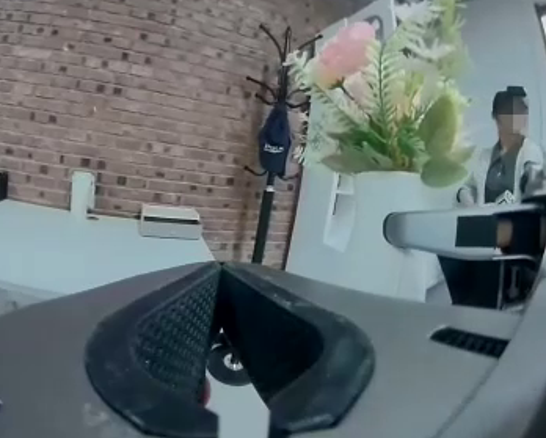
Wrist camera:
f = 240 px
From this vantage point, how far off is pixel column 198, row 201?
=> 1.150 meters
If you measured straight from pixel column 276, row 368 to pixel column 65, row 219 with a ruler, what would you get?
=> 1.060 meters
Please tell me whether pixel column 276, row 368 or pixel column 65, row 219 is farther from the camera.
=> pixel column 65, row 219
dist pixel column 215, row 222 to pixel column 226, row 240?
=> 0.129 meters
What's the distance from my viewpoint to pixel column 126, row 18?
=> 0.689 meters
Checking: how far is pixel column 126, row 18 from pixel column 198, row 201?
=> 0.997 meters
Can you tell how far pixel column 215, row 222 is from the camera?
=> 1.231 meters
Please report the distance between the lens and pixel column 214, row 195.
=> 1.183 meters
